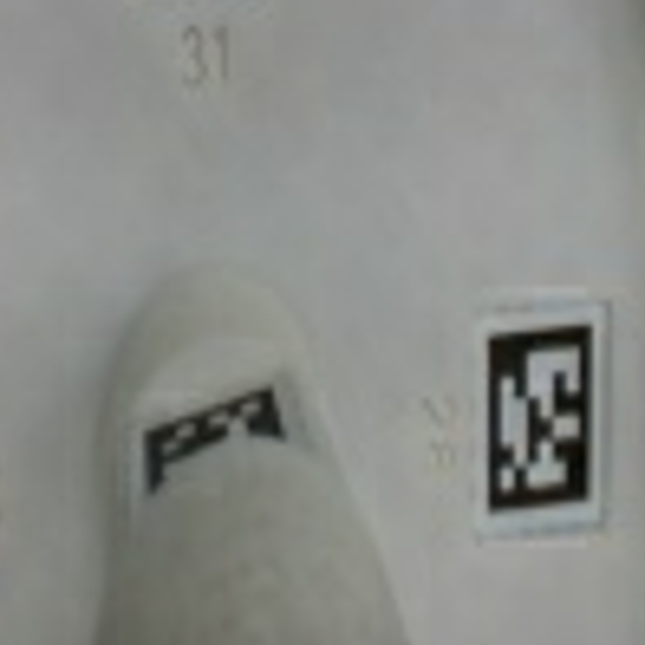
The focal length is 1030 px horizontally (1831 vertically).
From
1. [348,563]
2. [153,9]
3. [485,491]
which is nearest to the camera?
[348,563]

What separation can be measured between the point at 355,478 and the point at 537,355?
3.7cm

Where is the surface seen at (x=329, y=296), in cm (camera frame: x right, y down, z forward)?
(0.1, -0.3, 19.3)

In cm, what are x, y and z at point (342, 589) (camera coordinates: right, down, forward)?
(0.2, 1.7, 11.9)

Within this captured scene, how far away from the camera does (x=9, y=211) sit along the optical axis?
0.18 metres

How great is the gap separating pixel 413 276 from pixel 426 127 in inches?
0.63

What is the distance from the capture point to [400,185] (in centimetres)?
19.2

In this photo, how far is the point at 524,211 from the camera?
197mm

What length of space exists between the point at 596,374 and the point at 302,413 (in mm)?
74

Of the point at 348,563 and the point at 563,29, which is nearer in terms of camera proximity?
the point at 348,563

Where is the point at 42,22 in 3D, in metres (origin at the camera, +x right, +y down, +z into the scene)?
(-0.049, -0.029, 0.175)

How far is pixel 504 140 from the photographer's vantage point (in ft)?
0.64

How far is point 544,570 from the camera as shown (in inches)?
8.22

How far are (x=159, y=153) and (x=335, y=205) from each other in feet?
0.11

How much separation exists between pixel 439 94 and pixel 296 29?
1.09 inches

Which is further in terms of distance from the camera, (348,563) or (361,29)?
(361,29)

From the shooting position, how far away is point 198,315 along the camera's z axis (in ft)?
0.59

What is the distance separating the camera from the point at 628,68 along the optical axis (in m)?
0.20

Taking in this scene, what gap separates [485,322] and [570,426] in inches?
0.83

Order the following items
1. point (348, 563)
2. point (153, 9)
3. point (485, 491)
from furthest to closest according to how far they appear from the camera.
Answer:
point (485, 491), point (153, 9), point (348, 563)

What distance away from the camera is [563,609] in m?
0.21

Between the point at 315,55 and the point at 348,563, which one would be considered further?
the point at 315,55

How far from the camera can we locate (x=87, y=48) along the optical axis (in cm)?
17.7
